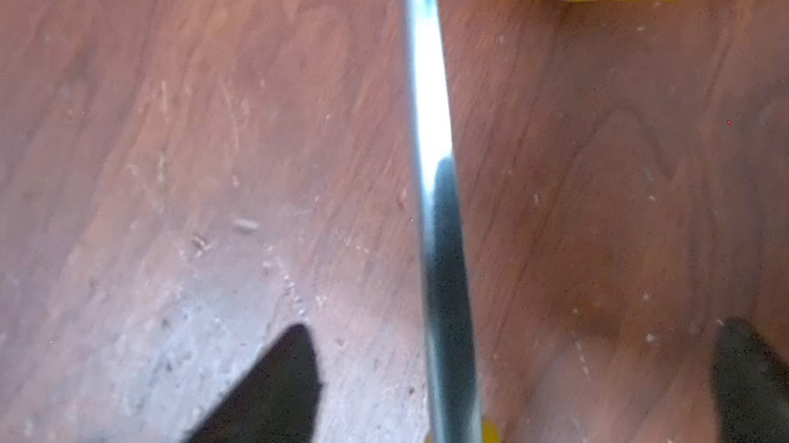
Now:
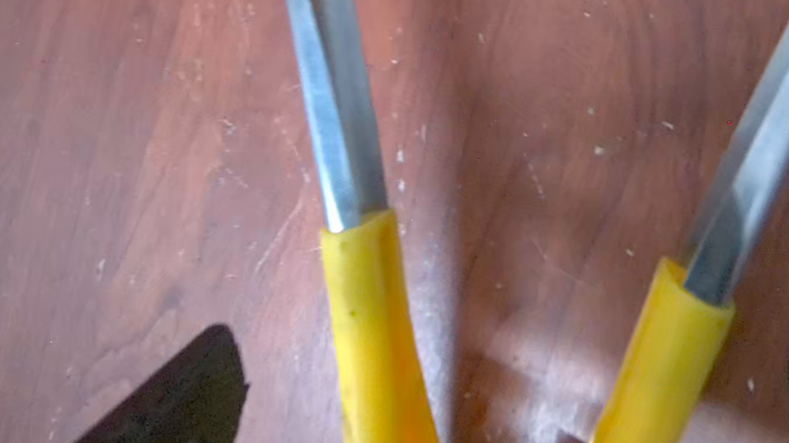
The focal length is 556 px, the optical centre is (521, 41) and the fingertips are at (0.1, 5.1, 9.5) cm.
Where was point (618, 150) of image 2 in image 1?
[669, 340]
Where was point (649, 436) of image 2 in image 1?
out of view
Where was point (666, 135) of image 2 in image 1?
[717, 331]
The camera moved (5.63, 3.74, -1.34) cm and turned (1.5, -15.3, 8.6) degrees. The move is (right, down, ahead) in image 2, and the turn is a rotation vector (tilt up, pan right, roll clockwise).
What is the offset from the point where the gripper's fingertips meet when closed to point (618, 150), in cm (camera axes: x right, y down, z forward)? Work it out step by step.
Same point in image 1: (669, 340)
Lens distortion: small
Corrected for the turn = (669, 340) rotated by (-1.5, 15.3, -8.6) degrees = (902, 359)
Shift in x = 902 − 618 = 284 px
Pixels from centre = 902 − 521 = 381 px
Depth = (focal length × move right − pixels from centre × move ahead) / shift = (556 × 5.63 − 381 × (-1.34)) / 284 = (3130.28 − (-510.54)) / 284 = 3640.82 / 284 = 12.8 cm
Right of the camera ≈ 2.2 cm
Down from the camera ≈ 2.3 cm
From the fingertips = (right, down, depth) − fingertips = (2.2, 2.3, 12.8) − (0.1, 5.1, 9.5) = (2.1, -2.8, 3.3) cm
Would closing now pinch that exact spot? no
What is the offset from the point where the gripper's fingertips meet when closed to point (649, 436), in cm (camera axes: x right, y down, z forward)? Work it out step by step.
Same point in image 1: out of view, so can't triangulate
Depth by eye ≈ 9.4 cm
Right of the camera ≈ 2.2 cm
Down from the camera ≈ 6.2 cm
From the fingertips = (right, down, depth) − fingertips = (2.2, 6.2, 9.4) − (0.1, 5.1, 9.5) = (2.1, 1.1, -0.1) cm
Would closing now pinch that exact spot? maybe
